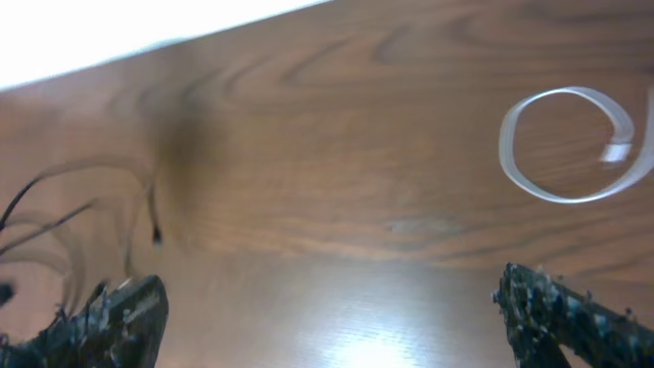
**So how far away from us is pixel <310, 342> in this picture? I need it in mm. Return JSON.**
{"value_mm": 425}

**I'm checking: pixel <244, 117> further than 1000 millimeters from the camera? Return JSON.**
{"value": false}

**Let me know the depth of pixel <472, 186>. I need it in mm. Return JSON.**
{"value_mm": 365}

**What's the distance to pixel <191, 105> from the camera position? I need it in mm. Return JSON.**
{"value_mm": 550}

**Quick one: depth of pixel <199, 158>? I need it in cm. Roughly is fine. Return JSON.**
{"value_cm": 53}

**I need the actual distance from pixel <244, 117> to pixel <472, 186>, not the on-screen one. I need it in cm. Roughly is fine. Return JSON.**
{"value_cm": 33}

